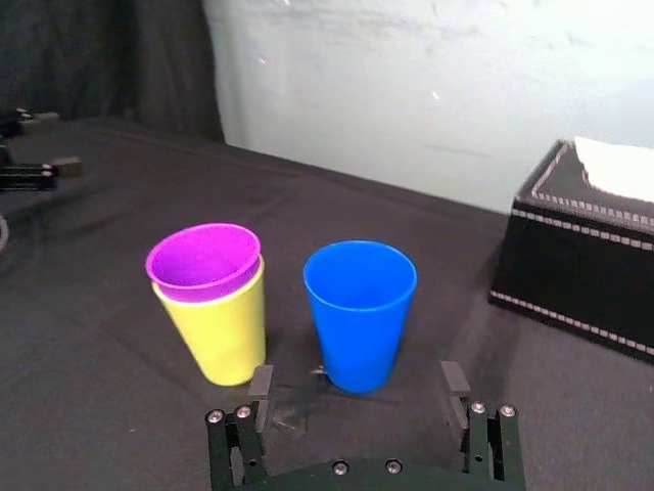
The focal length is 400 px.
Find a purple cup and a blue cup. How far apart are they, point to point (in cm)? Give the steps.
Purple cup: at (200, 263), depth ≈ 26.3 cm
Blue cup: at (362, 281), depth ≈ 27.1 cm
Difference across the image ≈ 10.7 cm
Depth difference = 27.1 - 26.3 = 0.8 cm
Total distance = sqrt(difference across the image^2 + depth difference^2) = sqrt(10.7^2 + 0.8^2) = 10.7 cm
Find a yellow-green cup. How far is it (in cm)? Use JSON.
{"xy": [221, 329], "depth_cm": 22.7}
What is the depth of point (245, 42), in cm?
86.7
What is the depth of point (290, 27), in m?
0.783
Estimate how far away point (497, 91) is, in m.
0.619
